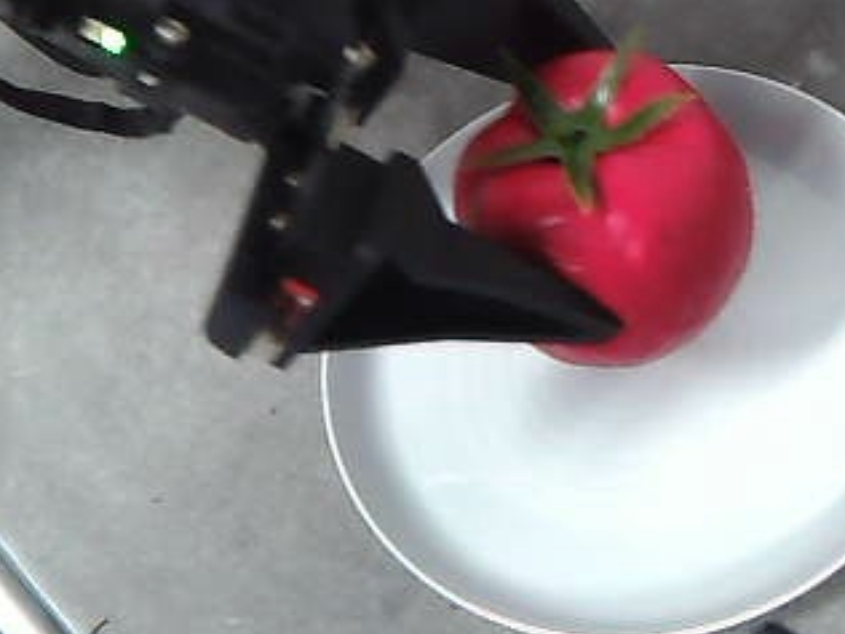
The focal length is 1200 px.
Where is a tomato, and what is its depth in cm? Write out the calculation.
Location: (608, 172)
Edges: (526, 72), (695, 333)
Size in pixels = √((695 - 526)² + (333 - 72)²) = 311 px
Real size ≈ 7.9 cm
Depth = focal length × real size / size in pixels = 1200 × 7.9 / 311 = 30.5 cm
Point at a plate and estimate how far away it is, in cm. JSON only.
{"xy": [656, 501], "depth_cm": 34.9}
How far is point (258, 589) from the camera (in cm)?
38.5
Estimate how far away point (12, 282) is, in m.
0.472
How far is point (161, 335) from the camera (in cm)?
43.7
